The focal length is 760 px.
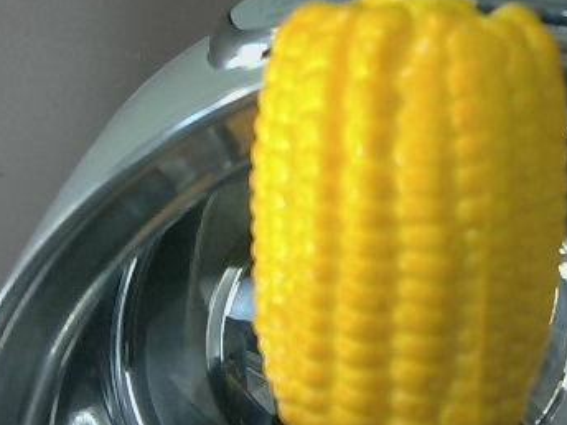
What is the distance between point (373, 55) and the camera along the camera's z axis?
0.349 feet

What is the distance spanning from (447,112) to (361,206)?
1.8 centimetres

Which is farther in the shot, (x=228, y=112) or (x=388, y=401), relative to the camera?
(x=228, y=112)

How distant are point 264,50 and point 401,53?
0.069 m

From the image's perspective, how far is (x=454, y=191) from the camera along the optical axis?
107 mm

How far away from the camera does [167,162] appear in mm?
160

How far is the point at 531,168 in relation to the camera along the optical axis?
0.362ft

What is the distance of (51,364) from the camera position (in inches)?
7.23

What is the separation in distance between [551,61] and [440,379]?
0.166 feet

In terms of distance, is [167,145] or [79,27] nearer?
[167,145]

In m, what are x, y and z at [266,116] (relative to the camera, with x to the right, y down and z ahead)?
(-0.003, -0.015, 0.119)

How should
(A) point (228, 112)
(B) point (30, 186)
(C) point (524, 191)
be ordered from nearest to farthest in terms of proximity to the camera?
(C) point (524, 191) < (A) point (228, 112) < (B) point (30, 186)

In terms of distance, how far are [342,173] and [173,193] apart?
65 millimetres

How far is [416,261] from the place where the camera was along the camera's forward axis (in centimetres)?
10.9

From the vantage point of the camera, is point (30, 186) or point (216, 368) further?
point (30, 186)

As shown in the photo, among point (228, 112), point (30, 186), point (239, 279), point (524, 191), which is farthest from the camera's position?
point (30, 186)

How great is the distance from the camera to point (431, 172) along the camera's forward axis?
0.348 feet

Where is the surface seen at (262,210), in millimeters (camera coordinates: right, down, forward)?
(-3, 0, 123)

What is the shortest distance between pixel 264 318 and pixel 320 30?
0.048 meters

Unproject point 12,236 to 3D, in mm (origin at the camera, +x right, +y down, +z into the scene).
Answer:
(-105, 9, 305)

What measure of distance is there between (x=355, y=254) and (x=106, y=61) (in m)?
0.197

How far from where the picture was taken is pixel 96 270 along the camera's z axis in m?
0.173

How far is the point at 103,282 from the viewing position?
17.7 cm
